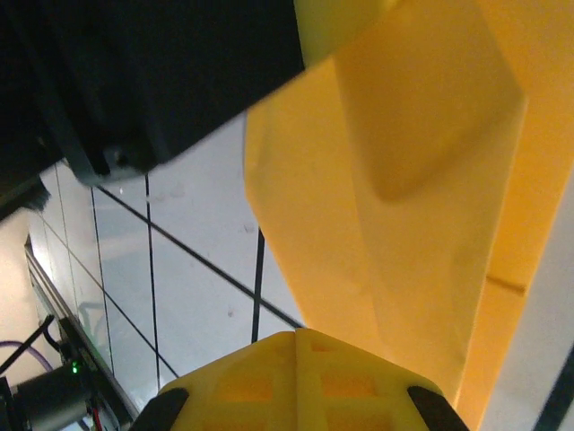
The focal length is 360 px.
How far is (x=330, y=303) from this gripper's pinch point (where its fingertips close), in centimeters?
3.2

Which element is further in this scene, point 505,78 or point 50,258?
point 50,258

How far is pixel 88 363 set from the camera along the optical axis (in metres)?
0.391

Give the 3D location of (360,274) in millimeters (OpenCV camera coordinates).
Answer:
(23, 17, 110)

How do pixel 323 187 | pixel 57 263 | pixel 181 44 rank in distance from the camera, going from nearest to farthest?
pixel 181 44 → pixel 323 187 → pixel 57 263

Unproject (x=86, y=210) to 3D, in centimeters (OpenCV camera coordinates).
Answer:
(-17.0, -0.7, 30.0)

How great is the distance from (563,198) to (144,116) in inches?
3.31

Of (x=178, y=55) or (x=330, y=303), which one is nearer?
(x=178, y=55)

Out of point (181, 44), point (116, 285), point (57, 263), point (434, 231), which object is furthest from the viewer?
point (57, 263)

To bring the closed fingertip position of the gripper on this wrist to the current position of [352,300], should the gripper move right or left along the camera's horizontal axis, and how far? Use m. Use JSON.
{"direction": "right", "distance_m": 0.019}

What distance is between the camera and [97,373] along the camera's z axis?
379 mm

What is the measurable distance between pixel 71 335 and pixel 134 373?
0.605ft

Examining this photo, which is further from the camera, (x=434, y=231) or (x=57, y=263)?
(x=57, y=263)

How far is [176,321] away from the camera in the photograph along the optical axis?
0.216m

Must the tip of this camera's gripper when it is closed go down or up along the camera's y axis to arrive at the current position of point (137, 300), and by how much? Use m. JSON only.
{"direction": "down", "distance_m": 0.024}

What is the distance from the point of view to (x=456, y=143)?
82 millimetres

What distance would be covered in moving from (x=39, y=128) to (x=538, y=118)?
0.102 meters

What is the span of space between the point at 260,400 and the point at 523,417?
0.223ft

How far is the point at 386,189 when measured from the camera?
9.7cm

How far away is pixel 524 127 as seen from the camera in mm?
72

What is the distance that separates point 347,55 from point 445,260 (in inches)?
2.40

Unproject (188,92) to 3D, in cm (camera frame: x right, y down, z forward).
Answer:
(-1.8, -2.3, 6.5)

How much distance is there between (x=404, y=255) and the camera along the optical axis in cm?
9.8

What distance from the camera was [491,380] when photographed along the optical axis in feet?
0.288

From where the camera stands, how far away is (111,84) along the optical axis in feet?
0.231

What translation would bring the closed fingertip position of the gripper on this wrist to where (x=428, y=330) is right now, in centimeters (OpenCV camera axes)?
(3.7, -0.4, 0.4)

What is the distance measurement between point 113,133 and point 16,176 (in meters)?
0.020
